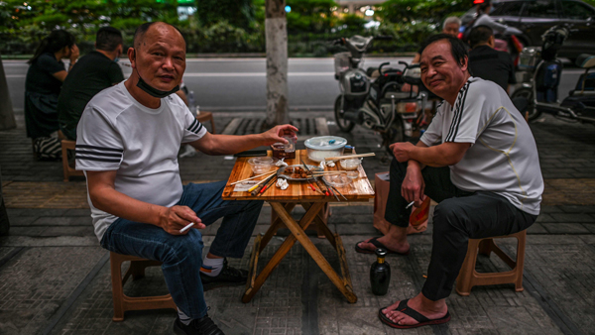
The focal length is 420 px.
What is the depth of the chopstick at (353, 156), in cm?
260.5
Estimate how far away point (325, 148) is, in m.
2.732
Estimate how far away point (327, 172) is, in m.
2.439
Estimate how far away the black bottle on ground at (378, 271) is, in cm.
256.4
